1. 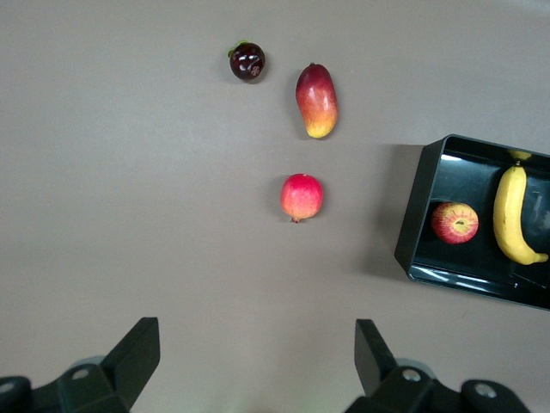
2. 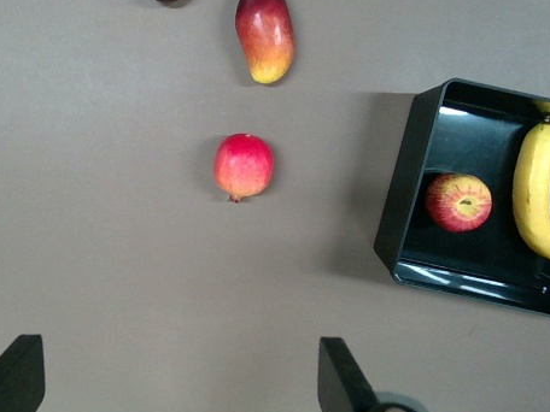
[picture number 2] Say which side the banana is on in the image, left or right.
Right.
